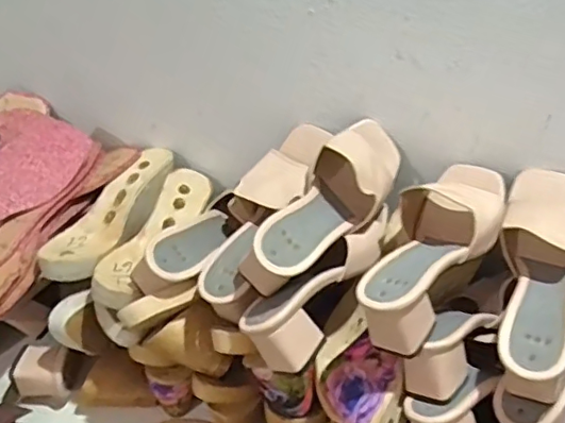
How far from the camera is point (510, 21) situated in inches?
22.36

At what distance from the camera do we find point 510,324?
0.518 metres

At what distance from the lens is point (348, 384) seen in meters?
0.571

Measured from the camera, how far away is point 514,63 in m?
0.587

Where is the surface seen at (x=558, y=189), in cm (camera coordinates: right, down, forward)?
(28.3, -2.2, 61.1)

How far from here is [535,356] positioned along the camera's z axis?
49.9cm

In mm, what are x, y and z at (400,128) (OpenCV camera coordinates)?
(130, -92, 657)

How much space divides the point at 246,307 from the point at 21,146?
1.240 feet

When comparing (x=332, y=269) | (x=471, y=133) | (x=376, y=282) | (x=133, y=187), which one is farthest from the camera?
(x=133, y=187)

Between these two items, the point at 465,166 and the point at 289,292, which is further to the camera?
the point at 465,166

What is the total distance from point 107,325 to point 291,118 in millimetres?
312

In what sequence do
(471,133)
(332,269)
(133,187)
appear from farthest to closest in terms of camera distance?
(133,187) > (471,133) > (332,269)

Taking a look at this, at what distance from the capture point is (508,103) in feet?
2.001

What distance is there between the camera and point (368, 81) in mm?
643

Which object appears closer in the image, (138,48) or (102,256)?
(102,256)

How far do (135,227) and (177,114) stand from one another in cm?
16.6

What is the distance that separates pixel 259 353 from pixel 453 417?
0.615 ft

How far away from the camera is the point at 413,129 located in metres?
0.649

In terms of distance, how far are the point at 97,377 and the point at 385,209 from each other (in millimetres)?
405

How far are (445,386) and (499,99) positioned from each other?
29.2 centimetres

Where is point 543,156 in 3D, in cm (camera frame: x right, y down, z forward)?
(27.2, -5.7, 62.2)

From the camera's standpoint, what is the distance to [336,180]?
63.5 centimetres

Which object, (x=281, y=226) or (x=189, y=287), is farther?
(x=189, y=287)
